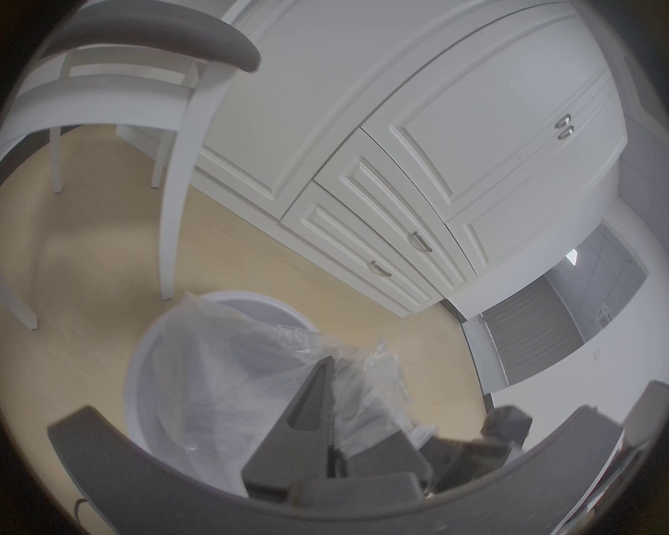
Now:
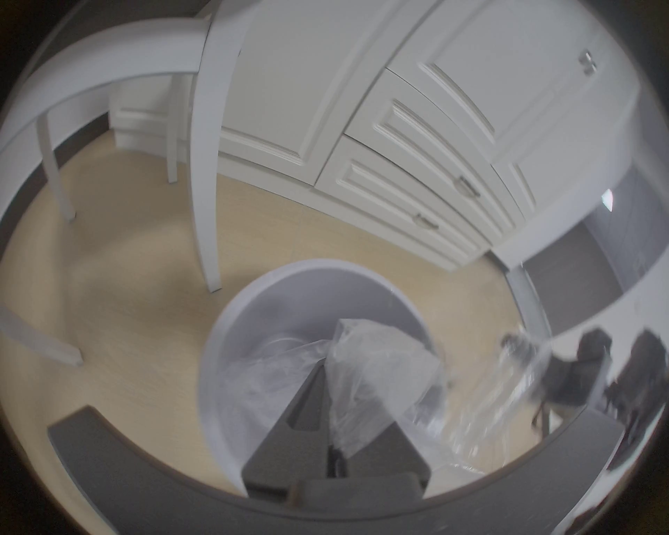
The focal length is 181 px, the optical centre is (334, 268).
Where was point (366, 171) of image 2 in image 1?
[328, 216]
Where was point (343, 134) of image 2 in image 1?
[312, 180]
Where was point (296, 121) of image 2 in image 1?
[274, 160]
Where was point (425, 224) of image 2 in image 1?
[378, 271]
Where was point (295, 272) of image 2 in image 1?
[224, 297]
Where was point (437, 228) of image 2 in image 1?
[390, 276]
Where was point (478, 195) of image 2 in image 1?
[430, 250]
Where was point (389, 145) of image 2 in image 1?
[352, 196]
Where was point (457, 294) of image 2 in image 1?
[406, 340]
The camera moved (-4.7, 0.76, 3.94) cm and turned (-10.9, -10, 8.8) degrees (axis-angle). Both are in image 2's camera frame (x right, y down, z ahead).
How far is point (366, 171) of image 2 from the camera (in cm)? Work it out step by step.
Same point in image 1: (328, 216)
Lens distortion: too large to triangulate
Estimated depth ≈ 46.0 cm
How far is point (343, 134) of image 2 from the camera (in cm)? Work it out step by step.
Same point in image 1: (312, 180)
Lens distortion: too large to triangulate
Estimated depth ≈ 37.9 cm
